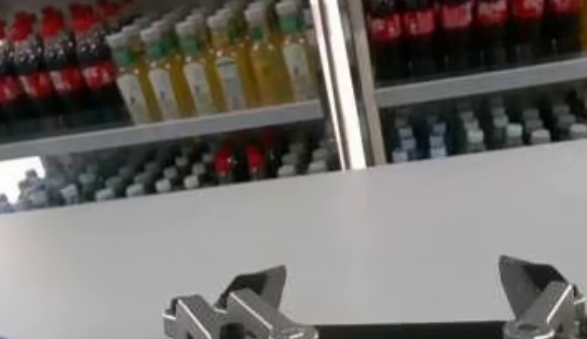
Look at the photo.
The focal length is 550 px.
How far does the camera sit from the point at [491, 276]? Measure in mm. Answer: 395
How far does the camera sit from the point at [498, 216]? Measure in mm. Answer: 463
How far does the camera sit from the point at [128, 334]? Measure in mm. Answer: 446
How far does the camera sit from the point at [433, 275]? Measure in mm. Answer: 415
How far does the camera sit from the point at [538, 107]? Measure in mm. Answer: 1242
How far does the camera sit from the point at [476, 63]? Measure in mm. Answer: 1073
